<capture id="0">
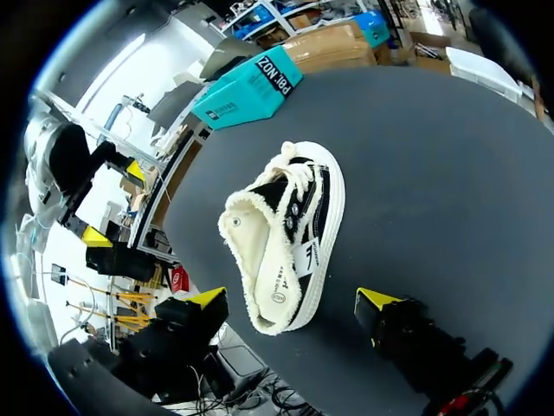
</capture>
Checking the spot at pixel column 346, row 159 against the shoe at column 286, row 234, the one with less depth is the shoe at column 286, row 234.
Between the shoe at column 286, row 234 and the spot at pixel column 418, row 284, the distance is 15.5 cm.
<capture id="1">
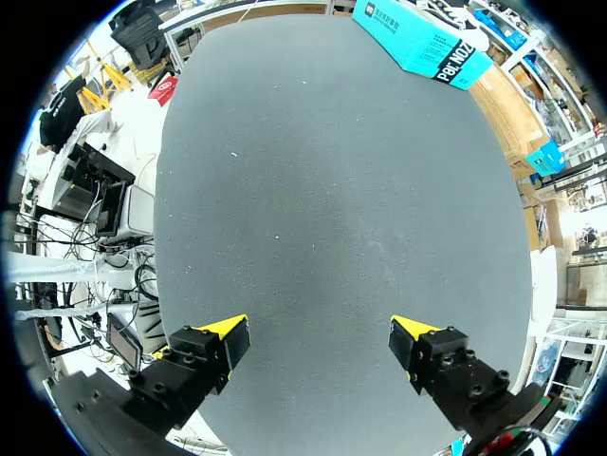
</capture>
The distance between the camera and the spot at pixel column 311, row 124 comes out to 22.2 cm.
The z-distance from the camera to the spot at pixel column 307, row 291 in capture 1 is 19.9 cm.
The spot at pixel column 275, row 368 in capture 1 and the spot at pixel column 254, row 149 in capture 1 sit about 25.4 cm from each other.
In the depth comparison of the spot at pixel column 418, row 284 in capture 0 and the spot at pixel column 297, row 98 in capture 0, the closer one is the spot at pixel column 418, row 284 in capture 0.
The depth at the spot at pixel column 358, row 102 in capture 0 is 29.6 cm.
